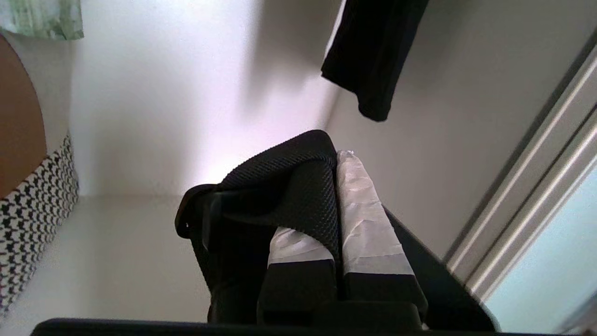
(1) how far away is the spot at (338,122) from the camera in this shot
A rough figure will do.
Solution: 0.76 metres
(2) Tell me the distance from the viewpoint to the spot at (364,144). A rough figure will do.
Solution: 0.70 metres
(3) From the camera, how far is the spot at (396,180)? A rough figure will do.
Solution: 0.64 metres
(4) Q: distance between the spot at (338,122) and the spot at (364,144)? A rough figure will do.
Solution: 0.10 metres
